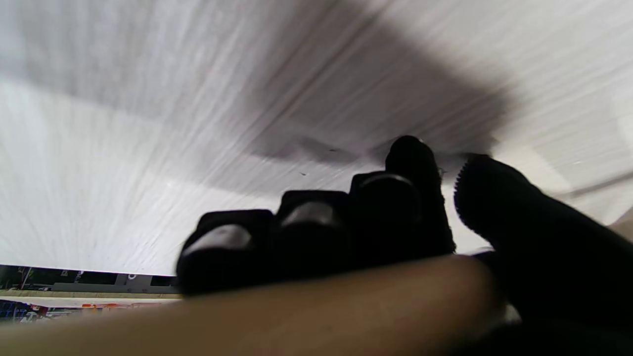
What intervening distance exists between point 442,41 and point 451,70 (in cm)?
1.1

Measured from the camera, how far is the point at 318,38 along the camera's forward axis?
6.3 cm

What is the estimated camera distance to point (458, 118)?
94 mm

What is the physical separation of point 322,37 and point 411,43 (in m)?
0.022

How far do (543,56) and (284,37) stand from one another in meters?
0.068

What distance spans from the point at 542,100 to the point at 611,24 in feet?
0.090

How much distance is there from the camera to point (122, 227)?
178 millimetres

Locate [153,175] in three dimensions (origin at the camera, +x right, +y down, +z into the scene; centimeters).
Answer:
(-7.4, 0.0, 11.7)

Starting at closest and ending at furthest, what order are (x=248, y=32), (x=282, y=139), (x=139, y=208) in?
(x=248, y=32) → (x=282, y=139) → (x=139, y=208)

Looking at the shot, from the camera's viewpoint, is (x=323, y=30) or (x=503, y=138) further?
(x=503, y=138)

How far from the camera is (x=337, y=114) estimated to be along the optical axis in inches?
3.45

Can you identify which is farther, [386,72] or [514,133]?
[514,133]

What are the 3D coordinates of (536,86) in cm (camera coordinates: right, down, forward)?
(6.5, -2.7, 8.1)

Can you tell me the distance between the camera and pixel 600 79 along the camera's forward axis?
0.263 ft

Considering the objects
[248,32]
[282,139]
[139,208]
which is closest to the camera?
[248,32]

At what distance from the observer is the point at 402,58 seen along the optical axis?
2.73 inches

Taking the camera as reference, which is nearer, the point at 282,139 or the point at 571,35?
the point at 571,35

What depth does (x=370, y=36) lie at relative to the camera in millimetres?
63

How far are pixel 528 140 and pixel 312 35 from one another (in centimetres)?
9.9

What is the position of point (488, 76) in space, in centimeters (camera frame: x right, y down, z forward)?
(4.7, -2.9, 7.7)

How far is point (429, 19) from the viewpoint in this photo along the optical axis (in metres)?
0.060

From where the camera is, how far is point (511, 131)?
0.337 ft

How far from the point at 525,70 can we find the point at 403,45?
39mm
